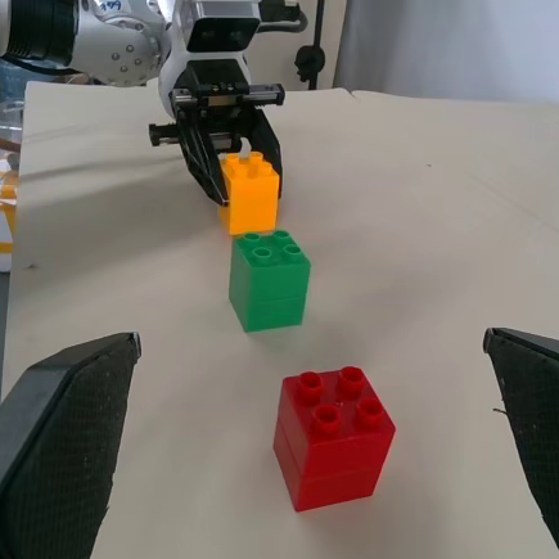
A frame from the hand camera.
* **the green cube at pixel <269, 266> width:** 4.1 centimeters
* **closer: the red cube at pixel <334, 427> or the green cube at pixel <269, 266>:** The red cube
